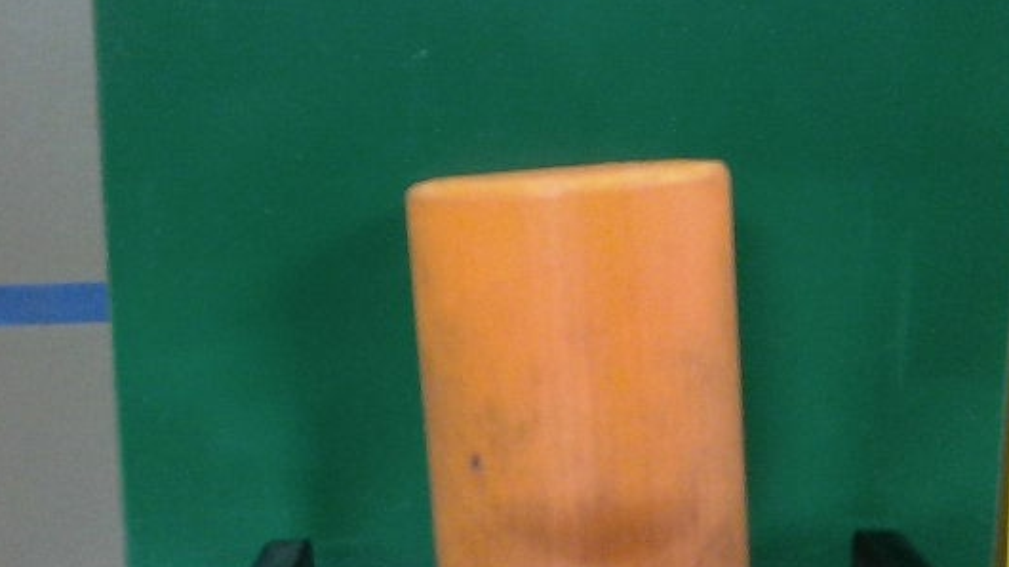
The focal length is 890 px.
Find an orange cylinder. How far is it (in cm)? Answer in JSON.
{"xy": [577, 389], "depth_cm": 11.8}
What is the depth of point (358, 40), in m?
0.140
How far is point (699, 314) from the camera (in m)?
0.122
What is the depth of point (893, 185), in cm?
14.6
